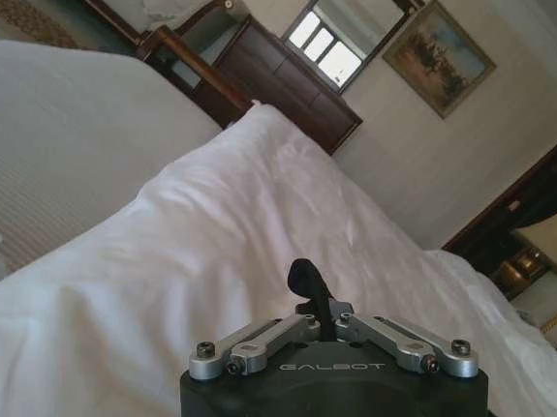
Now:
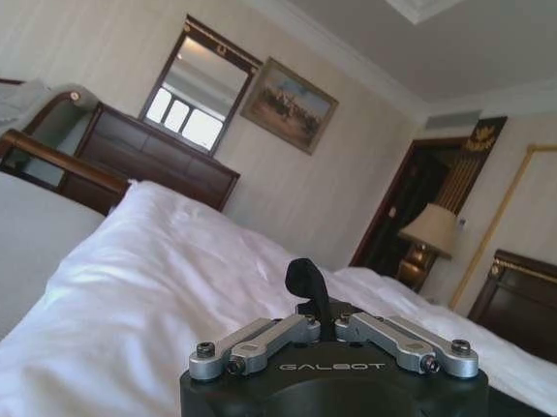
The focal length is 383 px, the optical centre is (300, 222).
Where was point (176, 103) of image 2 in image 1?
[323, 30]
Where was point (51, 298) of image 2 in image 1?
[133, 208]
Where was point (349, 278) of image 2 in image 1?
[440, 262]
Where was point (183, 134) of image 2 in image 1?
[319, 64]
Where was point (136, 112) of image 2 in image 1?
[280, 32]
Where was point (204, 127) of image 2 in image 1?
[342, 62]
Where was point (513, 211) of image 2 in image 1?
out of view
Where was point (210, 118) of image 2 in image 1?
[351, 54]
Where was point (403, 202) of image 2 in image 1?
[530, 199]
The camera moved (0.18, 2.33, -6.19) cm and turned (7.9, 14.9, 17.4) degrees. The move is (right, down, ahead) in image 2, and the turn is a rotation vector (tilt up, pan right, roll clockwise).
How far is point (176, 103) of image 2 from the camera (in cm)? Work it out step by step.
Match in image 1: (323, 30)
Lens distortion: small
Corrected for the turn = (323, 30) rotated by (-7.9, -14.9, -17.4) degrees = (175, 103)
Disparity in x = 175 - 176 = -1 px, too small to triangulate
Depth by eye: about 333.3 cm
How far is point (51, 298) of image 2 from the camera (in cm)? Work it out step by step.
Match in image 1: (133, 208)
Lens distortion: small
Corrected for the turn = (133, 208) rotated by (-7.9, -14.9, -17.4) degrees = (7, 340)
Disparity in x = 7 - 51 = -44 px
Pixels from centre = 7 - 300 = -293 px
Depth = (focal length * move right - pixels from centre * move ahead) / disparity = (383 * 0.18 - (-293) * (-6.19)) / (-44) = (68.94 - 1813.67) / (-44) = -1744.73 / (-44) = 39.7 cm
